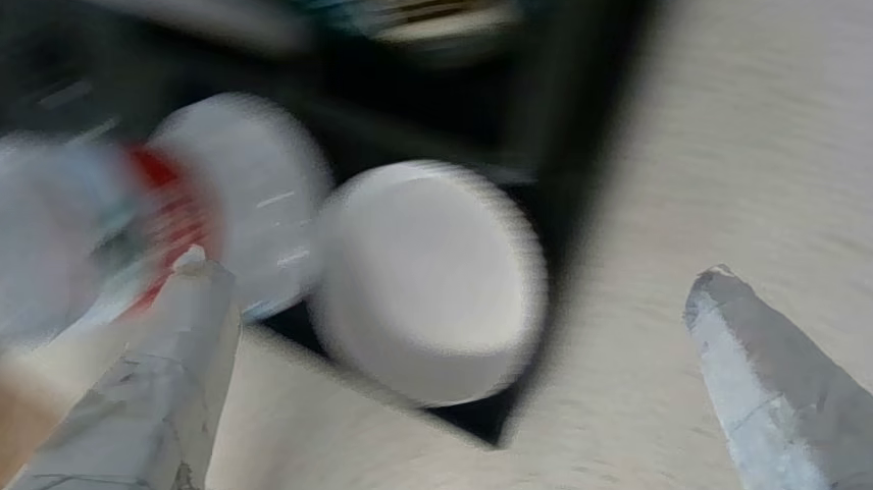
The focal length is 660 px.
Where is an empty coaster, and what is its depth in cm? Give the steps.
Location: (428, 282)
Edge pixels: (320, 266), (545, 303)
Size in pixels = √((545 − 320)² + (303 − 266)²) = 228 px
True size ≈ 9.9 cm
Distance from the camera = focal length × true size / size in pixels = 660 × 9.9 / 228 = 28.7 cm
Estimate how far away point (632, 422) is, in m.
0.265
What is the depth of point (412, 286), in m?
0.280
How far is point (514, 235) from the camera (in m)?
0.260
